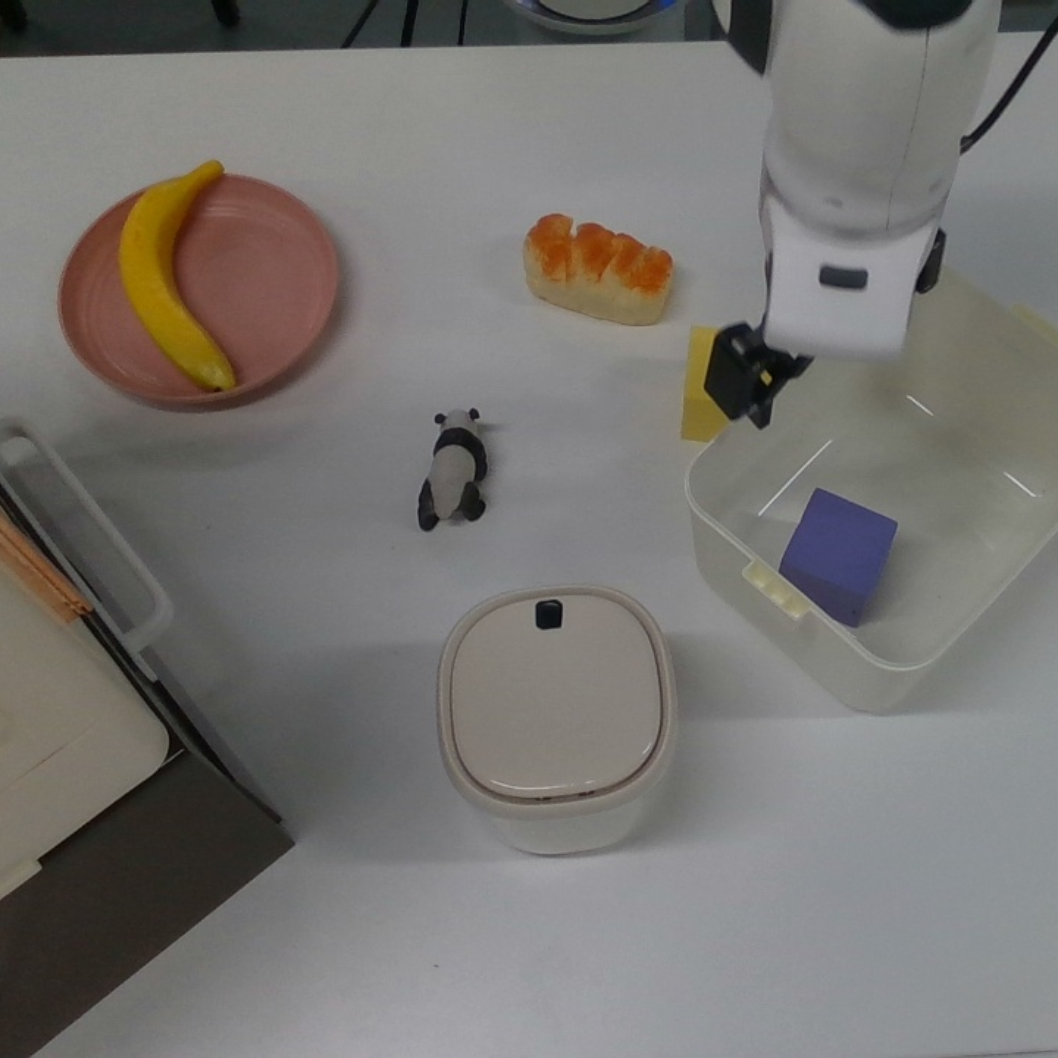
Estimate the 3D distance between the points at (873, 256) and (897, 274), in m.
0.01
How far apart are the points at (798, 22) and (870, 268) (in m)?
0.12
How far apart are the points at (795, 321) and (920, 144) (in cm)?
9.8
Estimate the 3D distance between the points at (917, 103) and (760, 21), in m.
0.09
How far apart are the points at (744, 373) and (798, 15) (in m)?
0.23
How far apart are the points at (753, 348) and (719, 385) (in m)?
0.05
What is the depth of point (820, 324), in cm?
58.3
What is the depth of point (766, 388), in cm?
73.0
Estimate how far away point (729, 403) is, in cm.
72.2
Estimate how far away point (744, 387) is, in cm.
70.2
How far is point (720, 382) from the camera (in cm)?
73.0
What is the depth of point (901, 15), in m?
0.47
